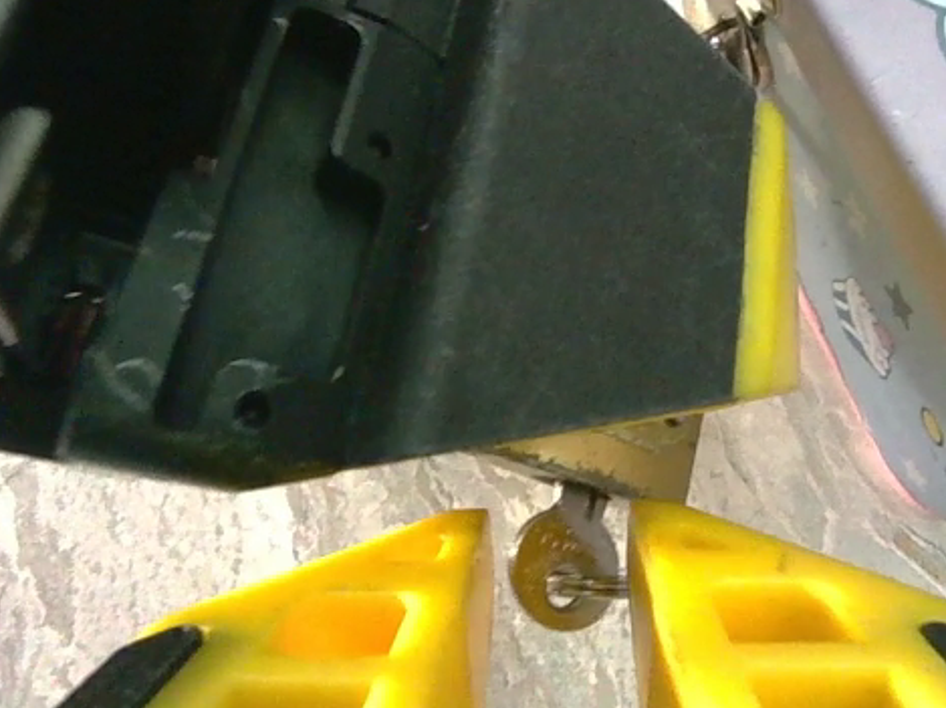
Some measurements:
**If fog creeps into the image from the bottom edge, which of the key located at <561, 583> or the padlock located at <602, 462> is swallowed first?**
the key

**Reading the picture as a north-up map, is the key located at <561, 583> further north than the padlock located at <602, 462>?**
no

